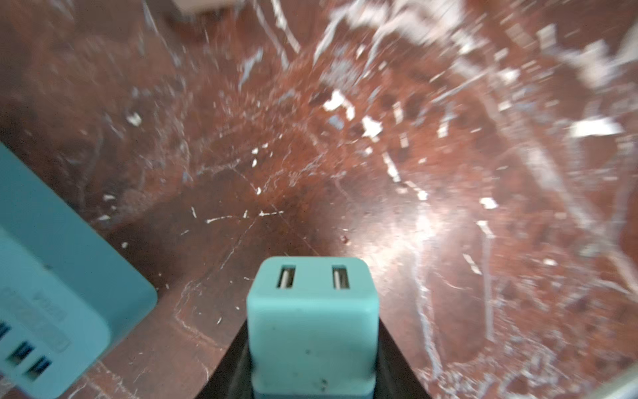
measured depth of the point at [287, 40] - 0.118m.
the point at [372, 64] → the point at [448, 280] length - 0.127m.
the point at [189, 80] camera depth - 0.118m.
